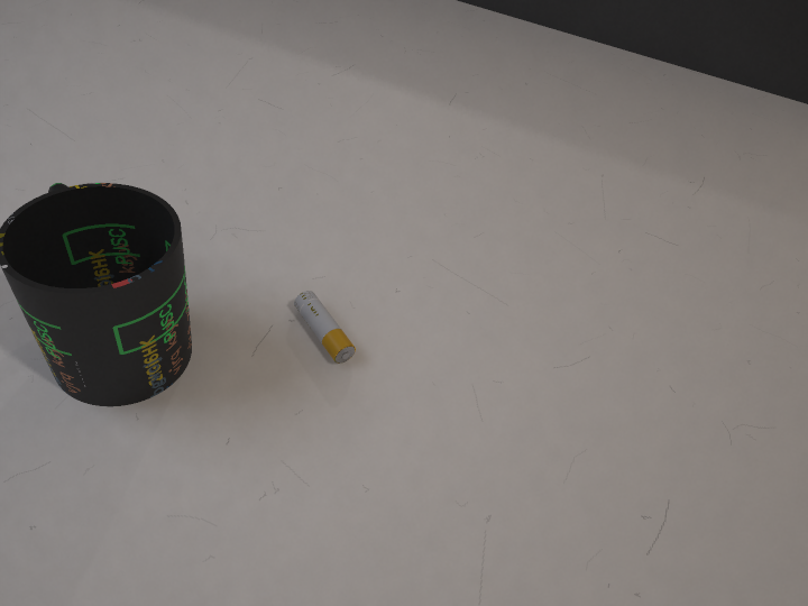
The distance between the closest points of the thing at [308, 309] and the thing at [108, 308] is 6.2 centimeters.
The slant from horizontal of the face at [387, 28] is 0 deg.
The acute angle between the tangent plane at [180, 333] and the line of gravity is 2 deg.
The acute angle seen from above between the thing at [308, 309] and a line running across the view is 56 deg.
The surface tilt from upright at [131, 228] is 2 deg.
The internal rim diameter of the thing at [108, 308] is 7.3 centimeters.
